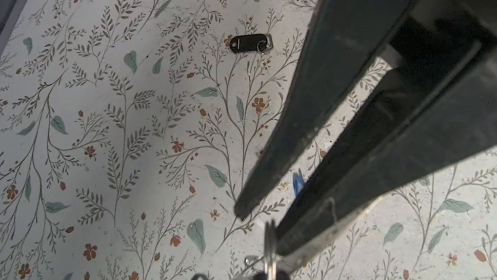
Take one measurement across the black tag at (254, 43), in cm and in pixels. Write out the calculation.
Actual size ≈ 5.3 cm
Edge pixels: (229, 44), (271, 43)
Apparent size = √((271 - 229)² + (44 - 43)²) = 42 px
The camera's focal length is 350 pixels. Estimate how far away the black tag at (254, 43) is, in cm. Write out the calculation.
Depth = focal length × actual size / apparent size = 350 × 5.3 / 42 = 44.2 cm
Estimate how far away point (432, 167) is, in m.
0.09
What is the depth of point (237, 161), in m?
0.39
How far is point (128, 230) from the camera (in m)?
0.39
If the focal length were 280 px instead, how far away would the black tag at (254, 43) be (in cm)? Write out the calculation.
Depth = focal length × actual size / apparent size = 280 × 5.3 / 42 = 35.3 cm
